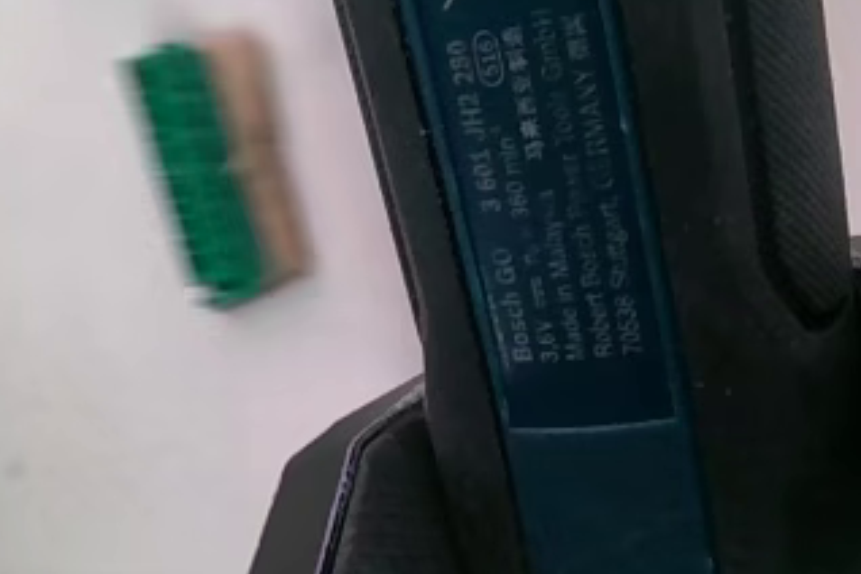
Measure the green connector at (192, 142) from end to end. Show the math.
Physical size ≈ 4.4 cm
Opposite edges: (163, 46), (240, 303)
Size in the image = sqrt((240 - 163)^2 + (303 - 46)^2) = 268 px
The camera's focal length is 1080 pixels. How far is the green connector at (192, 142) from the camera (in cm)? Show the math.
Depth = focal length * physical size / size in the image = 1080 * 4.4 / 268 = 17.7 cm
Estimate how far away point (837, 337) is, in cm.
7.5
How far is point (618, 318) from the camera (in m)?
0.069
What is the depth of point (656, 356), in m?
0.070
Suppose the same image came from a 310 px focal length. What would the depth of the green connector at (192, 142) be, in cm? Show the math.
Depth = focal length * physical size / size in the image = 310 * 4.4 / 268 = 5.1 cm
